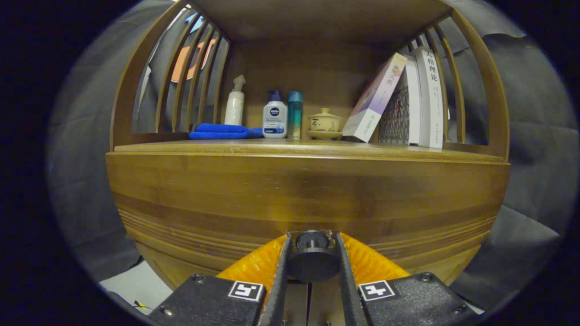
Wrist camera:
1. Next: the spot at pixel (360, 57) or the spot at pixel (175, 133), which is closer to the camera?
the spot at pixel (175, 133)
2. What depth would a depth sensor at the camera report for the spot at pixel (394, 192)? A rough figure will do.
5 in
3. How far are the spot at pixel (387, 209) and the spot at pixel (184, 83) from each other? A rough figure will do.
16 in
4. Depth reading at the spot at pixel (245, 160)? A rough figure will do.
5 in
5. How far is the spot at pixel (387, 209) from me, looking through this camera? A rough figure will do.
5 in
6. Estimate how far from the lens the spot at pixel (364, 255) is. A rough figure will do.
4 in
